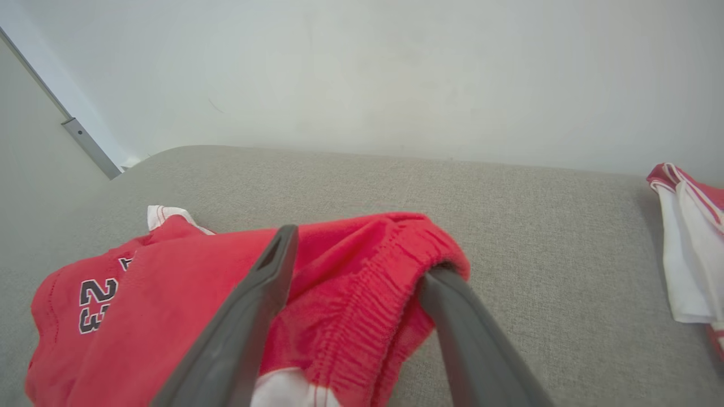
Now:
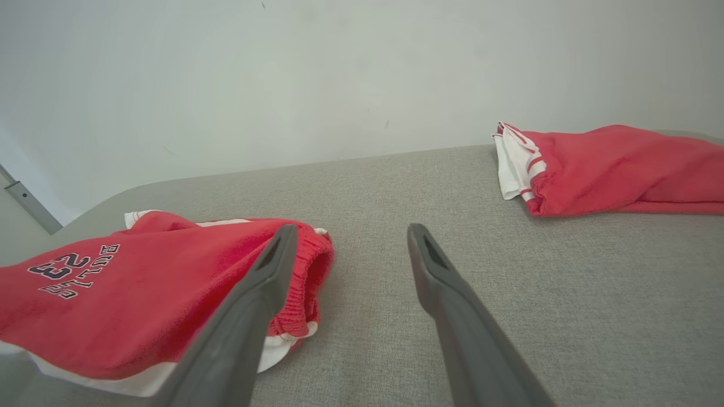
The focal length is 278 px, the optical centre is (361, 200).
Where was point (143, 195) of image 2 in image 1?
[180, 167]
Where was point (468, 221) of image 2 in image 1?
[616, 355]
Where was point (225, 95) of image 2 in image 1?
[277, 52]
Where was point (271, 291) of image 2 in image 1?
on the gripper
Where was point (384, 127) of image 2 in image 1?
[469, 117]
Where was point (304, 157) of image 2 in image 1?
[360, 138]
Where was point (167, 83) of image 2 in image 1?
[214, 31]
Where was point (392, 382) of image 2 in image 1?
out of view
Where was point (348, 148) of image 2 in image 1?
[415, 135]
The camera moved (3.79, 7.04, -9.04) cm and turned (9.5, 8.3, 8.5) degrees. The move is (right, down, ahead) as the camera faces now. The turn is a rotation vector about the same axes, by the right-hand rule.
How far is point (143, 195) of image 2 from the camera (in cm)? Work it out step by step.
In image 1: (180, 167)
Lens distortion: small
Without the rotation = (180, 167) rotated by (-9.5, -8.3, -8.5) degrees = (116, 246)
Shift in y = 246 - 195 = 51 px
Pixels from centre = 246 - 200 = 46 px
Depth = (focal length · move down - pixels from centre · move ahead) / shift = (278 · 7.04 - 46 · (-9.04)) / 51 = (1957.12 - (-415.84)) / 51 = 2372.96 / 51 = 46.5 cm
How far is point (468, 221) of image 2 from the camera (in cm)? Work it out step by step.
In image 1: (616, 355)
Lens distortion: too large to triangulate
Estimated depth ≈ 23.9 cm
